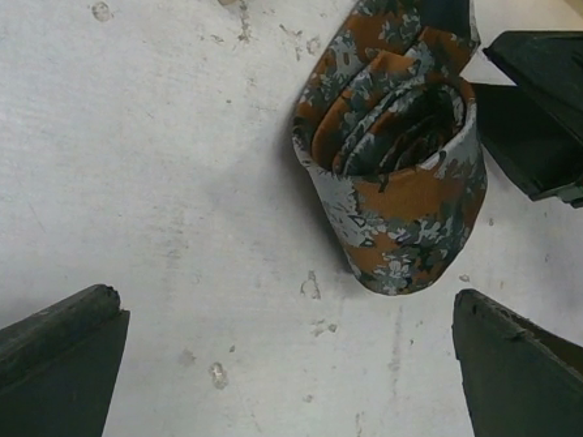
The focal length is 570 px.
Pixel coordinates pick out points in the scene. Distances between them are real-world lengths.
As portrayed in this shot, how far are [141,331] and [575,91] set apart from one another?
21.1 centimetres

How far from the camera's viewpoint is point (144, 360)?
0.210 meters

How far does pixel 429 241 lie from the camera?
0.232 meters

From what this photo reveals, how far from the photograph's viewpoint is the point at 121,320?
0.479 feet

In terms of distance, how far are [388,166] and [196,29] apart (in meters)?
0.097

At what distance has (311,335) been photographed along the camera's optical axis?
0.858 feet

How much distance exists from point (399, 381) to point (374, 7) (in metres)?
0.194

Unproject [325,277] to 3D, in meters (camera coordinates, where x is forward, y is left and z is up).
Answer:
(0.268, -0.016, -0.028)

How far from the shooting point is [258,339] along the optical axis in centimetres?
24.3

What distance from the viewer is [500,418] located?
0.110 metres

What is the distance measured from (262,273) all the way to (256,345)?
31mm

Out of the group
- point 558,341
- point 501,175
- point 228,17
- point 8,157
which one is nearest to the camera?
point 558,341

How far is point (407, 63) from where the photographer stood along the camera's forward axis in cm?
25.9

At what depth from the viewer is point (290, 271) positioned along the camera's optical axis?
0.254m

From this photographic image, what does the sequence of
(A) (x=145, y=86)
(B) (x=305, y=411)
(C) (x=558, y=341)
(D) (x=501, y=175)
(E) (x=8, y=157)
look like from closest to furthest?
1. (C) (x=558, y=341)
2. (E) (x=8, y=157)
3. (A) (x=145, y=86)
4. (B) (x=305, y=411)
5. (D) (x=501, y=175)

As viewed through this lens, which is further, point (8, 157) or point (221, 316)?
point (221, 316)

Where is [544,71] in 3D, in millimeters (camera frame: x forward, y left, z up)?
(251, -114, 66)

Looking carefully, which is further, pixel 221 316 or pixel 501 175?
pixel 501 175

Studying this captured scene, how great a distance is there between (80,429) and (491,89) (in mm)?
284

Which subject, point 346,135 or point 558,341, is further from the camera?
point 346,135

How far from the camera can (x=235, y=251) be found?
0.774 feet

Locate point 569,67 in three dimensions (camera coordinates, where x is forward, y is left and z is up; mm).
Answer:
(251, -125, 68)

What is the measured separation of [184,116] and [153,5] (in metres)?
0.042
